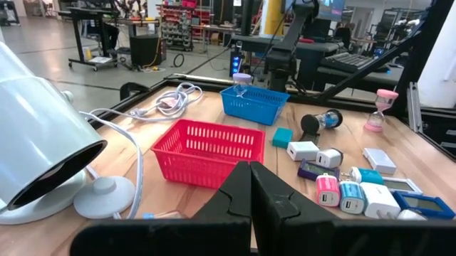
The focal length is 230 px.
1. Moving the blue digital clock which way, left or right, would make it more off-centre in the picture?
right
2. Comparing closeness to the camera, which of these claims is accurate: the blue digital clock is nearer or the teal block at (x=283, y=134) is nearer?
the blue digital clock is nearer
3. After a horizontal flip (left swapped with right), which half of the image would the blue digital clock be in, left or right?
left
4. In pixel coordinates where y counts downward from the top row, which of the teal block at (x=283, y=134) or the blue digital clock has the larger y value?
the blue digital clock
